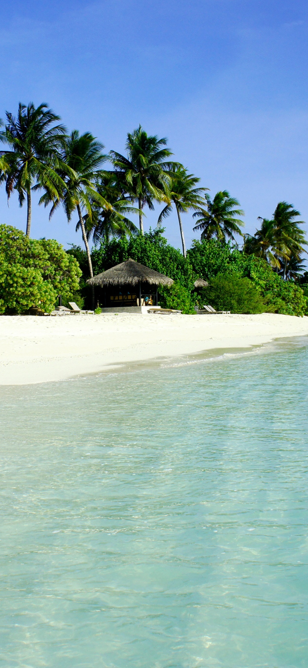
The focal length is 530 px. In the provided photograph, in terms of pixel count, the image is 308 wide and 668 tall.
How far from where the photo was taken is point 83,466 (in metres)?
4.34

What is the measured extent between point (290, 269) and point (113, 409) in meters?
55.8

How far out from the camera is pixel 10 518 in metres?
3.32

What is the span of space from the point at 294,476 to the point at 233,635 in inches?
80.3

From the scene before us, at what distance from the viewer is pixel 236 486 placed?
3894 mm

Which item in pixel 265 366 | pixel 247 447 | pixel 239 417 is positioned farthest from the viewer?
pixel 265 366

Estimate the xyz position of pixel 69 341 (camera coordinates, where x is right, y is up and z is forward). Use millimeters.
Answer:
(-2482, -222, 15516)

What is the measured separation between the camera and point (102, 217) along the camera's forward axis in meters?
32.7

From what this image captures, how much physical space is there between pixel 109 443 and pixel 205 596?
8.71ft

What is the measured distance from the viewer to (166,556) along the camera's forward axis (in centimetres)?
283

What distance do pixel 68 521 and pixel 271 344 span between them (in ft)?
50.9

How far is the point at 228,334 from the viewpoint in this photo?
21.4m

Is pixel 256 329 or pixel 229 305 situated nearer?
pixel 256 329

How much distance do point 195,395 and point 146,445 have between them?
9.30ft

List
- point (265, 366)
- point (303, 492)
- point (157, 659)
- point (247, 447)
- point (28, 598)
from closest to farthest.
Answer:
point (157, 659), point (28, 598), point (303, 492), point (247, 447), point (265, 366)

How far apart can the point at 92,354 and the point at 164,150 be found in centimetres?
2271

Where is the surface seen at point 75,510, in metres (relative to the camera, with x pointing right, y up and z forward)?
(-0.51, -1.15, 3.45)

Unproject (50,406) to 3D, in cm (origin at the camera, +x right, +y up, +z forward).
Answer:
(-134, -93, 681)

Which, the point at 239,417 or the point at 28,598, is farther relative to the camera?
the point at 239,417

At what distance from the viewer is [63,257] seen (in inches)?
997

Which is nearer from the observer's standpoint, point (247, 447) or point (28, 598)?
point (28, 598)

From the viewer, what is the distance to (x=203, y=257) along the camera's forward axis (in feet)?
108

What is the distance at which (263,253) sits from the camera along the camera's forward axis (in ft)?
145
